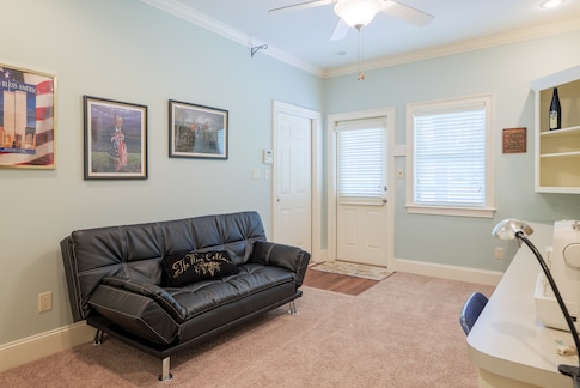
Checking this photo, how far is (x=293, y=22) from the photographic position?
360 centimetres

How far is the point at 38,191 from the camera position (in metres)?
2.44

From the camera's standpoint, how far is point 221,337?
2813 mm

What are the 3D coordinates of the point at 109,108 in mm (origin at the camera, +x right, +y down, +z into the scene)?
(-1416, -673, 2797)

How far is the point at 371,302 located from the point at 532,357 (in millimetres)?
2740

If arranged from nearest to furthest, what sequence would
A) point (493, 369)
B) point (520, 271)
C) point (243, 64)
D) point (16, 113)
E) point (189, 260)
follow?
1. point (493, 369)
2. point (520, 271)
3. point (16, 113)
4. point (189, 260)
5. point (243, 64)

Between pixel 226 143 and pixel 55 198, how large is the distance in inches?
68.0

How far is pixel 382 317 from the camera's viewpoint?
3.23m

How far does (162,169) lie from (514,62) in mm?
3846

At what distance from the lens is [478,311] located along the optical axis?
1.58 metres

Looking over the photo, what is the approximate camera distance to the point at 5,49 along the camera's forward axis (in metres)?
2.26

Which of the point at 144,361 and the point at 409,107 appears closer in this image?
the point at 144,361

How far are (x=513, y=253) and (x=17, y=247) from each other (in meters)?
4.57

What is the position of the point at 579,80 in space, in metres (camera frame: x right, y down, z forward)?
(2.63, -1.03, 3.34)

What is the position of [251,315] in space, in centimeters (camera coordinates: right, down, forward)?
(-29, 91, 277)

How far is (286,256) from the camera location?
331 cm

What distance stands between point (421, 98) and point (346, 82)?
1128mm

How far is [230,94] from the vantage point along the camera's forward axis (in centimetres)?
386

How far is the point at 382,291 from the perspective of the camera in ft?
13.0

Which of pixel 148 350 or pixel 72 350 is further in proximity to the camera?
pixel 72 350

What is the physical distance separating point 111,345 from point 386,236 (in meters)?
3.46

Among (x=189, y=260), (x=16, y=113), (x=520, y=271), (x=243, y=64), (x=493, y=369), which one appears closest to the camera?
(x=493, y=369)

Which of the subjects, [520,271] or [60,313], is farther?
[60,313]
